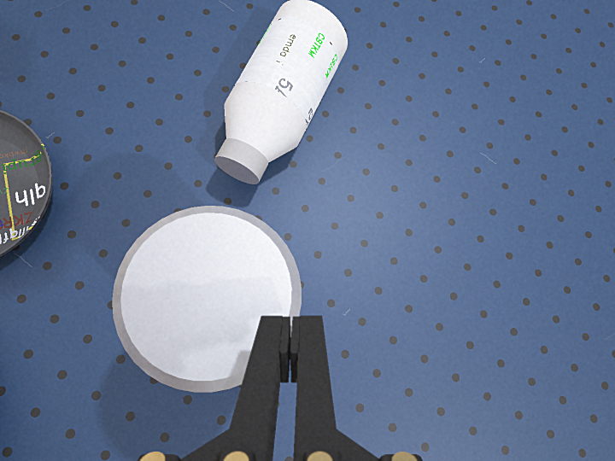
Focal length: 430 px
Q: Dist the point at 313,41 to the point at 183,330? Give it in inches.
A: approximately 7.7 inches
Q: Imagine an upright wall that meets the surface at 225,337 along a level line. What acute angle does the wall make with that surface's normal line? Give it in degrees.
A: approximately 0°
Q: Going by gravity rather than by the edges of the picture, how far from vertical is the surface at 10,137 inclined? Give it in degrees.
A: approximately 59°
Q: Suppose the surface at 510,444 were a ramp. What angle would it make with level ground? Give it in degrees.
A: approximately 0°
